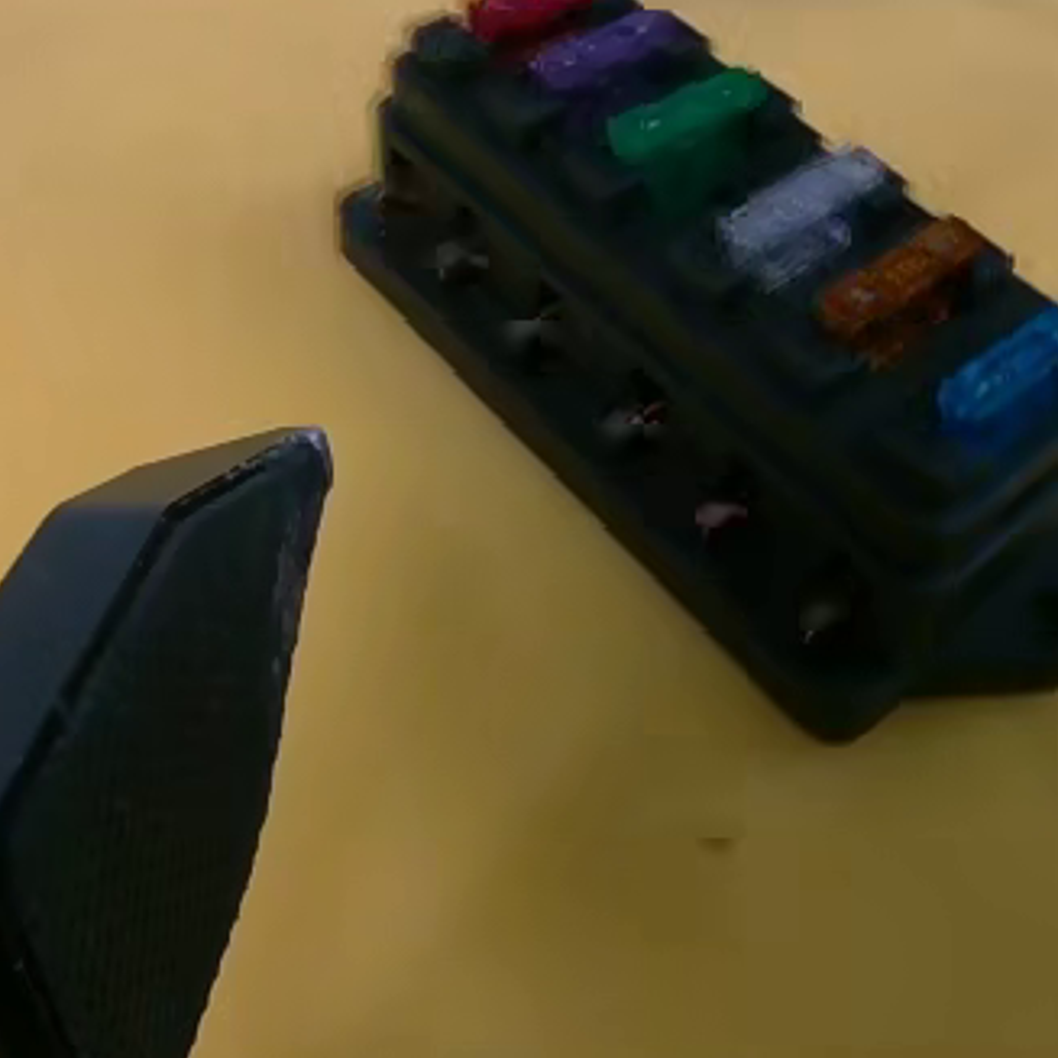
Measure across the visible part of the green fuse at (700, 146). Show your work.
True span ≈ 1.2 cm
Edge pixels: (677, 91), (718, 186)
Span in the image = √((718 − 677)² + (186 − 91)²) = 103 px
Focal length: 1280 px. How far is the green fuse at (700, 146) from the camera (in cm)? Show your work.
Distance = focal length × true span / span in the image = 1280 × 1.2 / 103 = 14.9 cm
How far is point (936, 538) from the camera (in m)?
0.116
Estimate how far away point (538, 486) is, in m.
0.152
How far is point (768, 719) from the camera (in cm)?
13.3
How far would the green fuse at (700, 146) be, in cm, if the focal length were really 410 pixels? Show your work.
Distance = focal length × true span / span in the image = 410 × 1.2 / 103 = 4.8 cm
